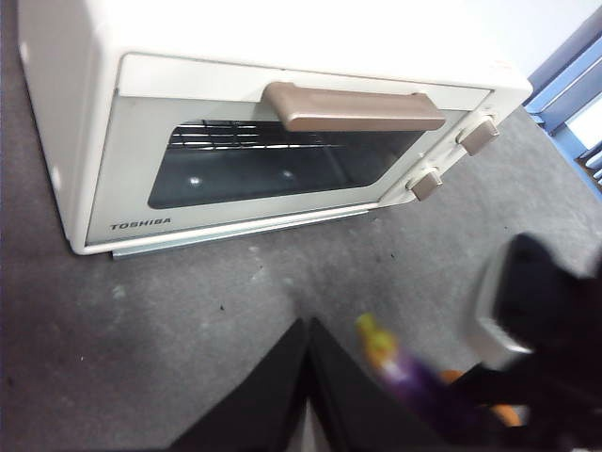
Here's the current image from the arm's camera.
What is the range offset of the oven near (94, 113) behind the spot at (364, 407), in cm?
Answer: 13 cm
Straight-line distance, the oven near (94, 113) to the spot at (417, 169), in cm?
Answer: 31 cm
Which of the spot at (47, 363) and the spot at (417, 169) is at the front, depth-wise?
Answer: the spot at (47, 363)
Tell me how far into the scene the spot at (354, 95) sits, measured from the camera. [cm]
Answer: 26 cm
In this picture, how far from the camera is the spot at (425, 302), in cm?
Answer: 48 cm
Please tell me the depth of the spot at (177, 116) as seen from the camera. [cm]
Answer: 23 cm
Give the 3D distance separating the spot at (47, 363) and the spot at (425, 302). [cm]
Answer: 36 cm
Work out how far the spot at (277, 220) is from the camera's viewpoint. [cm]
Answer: 40 cm
